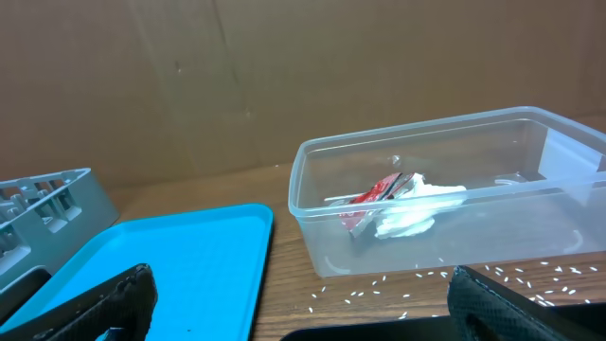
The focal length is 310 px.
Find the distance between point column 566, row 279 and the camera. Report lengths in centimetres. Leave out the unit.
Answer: 27.9
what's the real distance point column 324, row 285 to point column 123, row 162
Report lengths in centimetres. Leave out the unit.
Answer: 56.0
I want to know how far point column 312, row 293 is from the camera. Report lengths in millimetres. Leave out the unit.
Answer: 321
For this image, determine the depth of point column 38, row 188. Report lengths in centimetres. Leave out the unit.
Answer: 57.9
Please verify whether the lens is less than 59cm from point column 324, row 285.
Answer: yes
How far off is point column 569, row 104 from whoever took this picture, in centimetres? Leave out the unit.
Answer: 55.4
